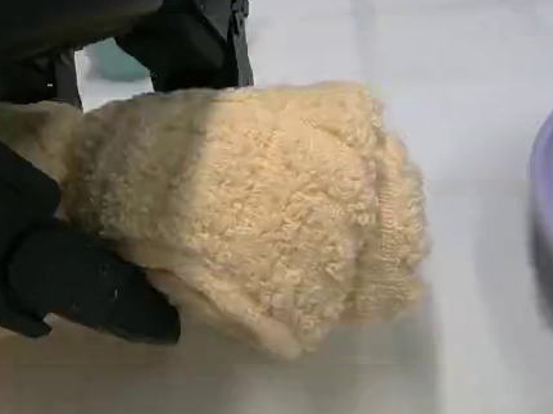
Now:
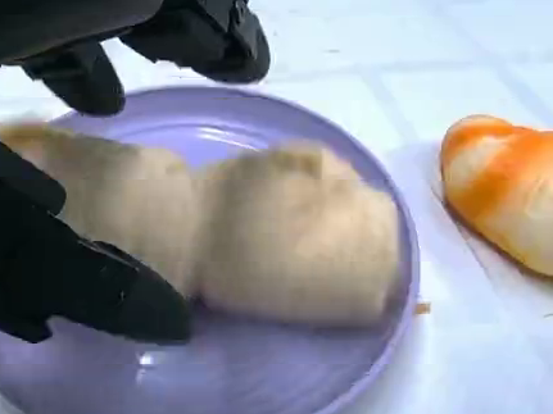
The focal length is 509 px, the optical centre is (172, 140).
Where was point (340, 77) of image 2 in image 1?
out of view
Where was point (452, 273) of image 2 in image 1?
out of view
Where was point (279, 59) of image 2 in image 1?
out of view
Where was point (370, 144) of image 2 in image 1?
out of view
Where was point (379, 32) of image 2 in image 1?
out of view
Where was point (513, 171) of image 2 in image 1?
out of view
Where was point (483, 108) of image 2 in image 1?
out of view
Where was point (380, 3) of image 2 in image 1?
out of view
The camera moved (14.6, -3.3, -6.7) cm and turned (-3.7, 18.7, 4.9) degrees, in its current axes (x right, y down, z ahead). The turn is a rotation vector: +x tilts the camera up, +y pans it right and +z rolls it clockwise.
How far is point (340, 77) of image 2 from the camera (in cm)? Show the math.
Match in image 1: out of view, so can't triangulate
Estimated depth ≈ 34.8 cm
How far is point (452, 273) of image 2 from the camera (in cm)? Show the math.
Match in image 1: out of view, so can't triangulate
Estimated depth ≈ 22.0 cm
